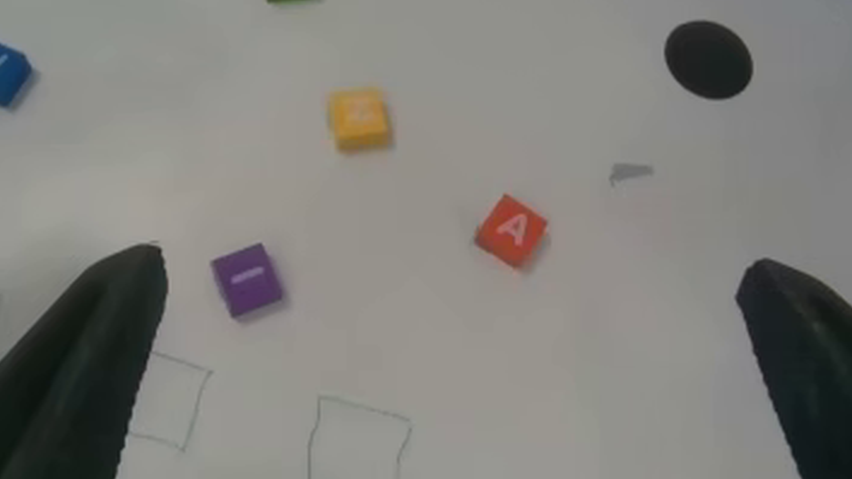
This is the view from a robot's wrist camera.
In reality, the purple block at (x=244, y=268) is 3 cm wide.
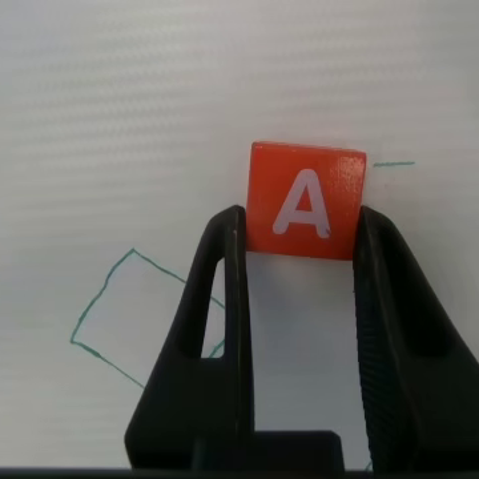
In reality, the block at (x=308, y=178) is 3 cm wide.
